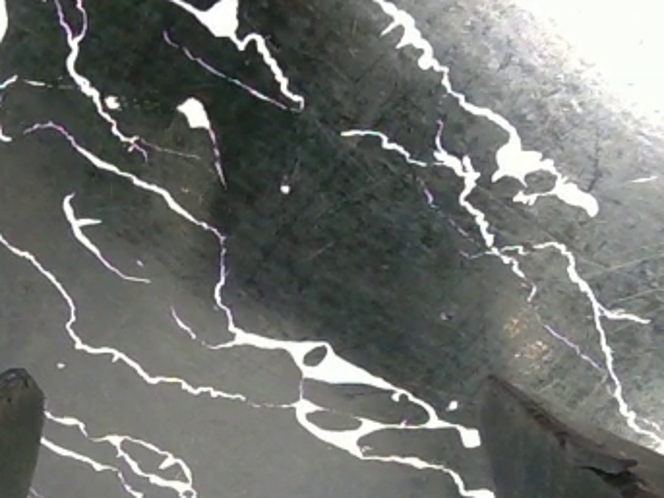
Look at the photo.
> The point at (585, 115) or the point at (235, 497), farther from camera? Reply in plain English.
The point at (235, 497) is the farther one.
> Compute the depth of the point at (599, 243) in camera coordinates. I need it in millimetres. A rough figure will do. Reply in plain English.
Close to 177 mm.
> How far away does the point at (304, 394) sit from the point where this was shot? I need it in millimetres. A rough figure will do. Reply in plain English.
The camera is 193 mm from the point at (304, 394).
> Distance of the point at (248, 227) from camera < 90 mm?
no
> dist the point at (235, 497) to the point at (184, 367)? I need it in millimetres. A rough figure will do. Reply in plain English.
About 43 mm, straight-line.
